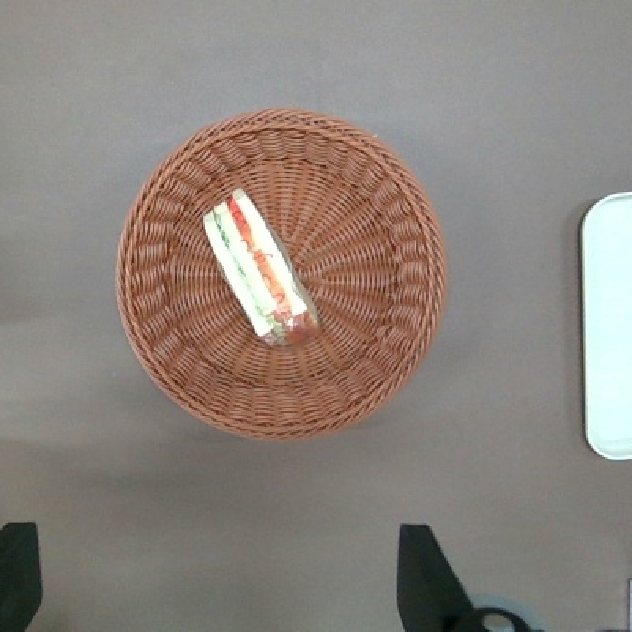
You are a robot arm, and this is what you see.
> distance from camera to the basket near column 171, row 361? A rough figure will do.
About 57 cm from the camera.
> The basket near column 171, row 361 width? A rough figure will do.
That'd be about 29 cm.
